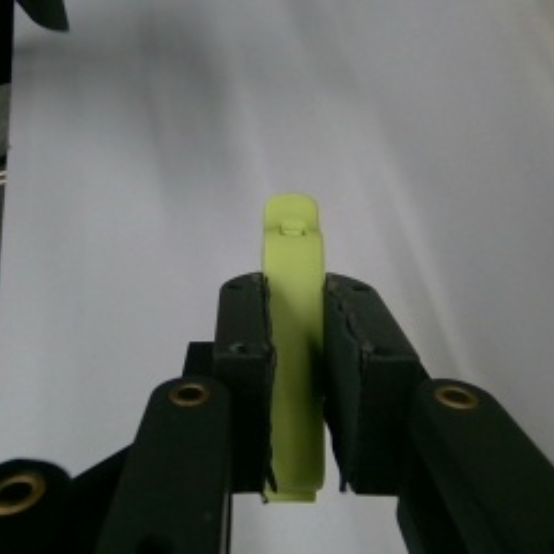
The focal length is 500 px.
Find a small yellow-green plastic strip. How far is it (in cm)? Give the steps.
Location: (294, 238)
Edge pixels: (294, 195), (294, 499)
Size in pixels = 499 - 195 = 304 px
True size ≈ 5.7 cm
Depth = focal length × true size / size in pixels = 500 × 5.7 / 304 = 9.4 cm
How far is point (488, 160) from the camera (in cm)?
23.0
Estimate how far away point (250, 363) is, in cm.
7.1
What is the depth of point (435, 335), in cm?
19.8
